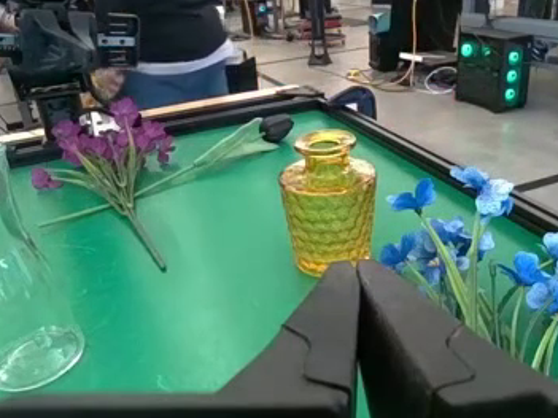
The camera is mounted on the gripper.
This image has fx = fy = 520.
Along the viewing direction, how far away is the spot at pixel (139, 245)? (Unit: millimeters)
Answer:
456
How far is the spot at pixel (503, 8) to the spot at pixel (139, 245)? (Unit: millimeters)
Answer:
3840
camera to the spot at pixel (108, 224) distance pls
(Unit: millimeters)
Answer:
500
